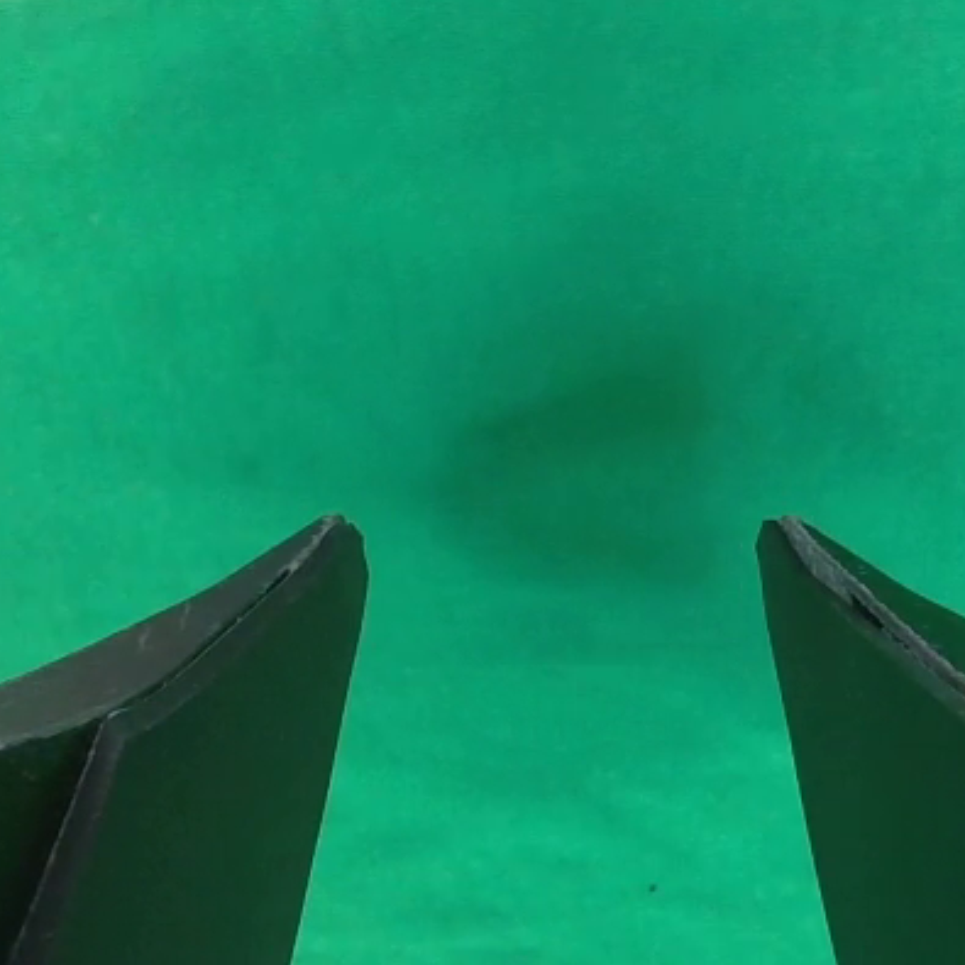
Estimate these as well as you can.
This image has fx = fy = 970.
Camera distance of the fabric at pixel <565, 218>? Use centimeters. Roughly is fine. -> 16
